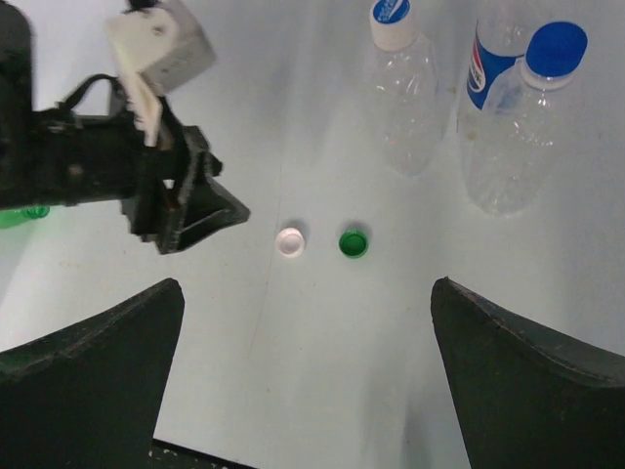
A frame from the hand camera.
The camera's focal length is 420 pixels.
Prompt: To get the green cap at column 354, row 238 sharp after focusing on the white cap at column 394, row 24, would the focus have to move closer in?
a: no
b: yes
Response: a

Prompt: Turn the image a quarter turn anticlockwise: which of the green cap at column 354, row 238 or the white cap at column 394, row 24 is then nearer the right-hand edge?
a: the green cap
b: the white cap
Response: a

